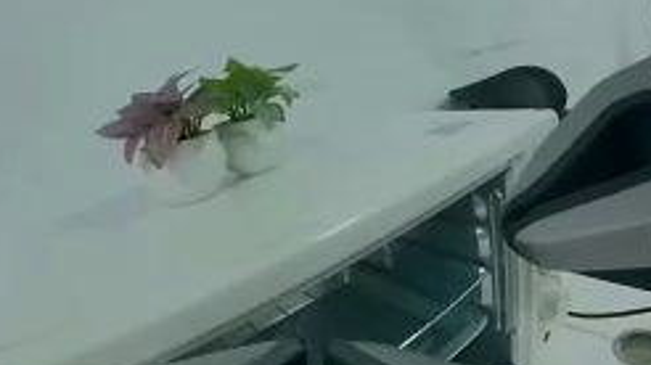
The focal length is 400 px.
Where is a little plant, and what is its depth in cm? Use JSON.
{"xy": [154, 122], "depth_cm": 24.1}
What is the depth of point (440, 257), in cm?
38.5
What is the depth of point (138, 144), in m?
0.237
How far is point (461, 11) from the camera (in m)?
0.890
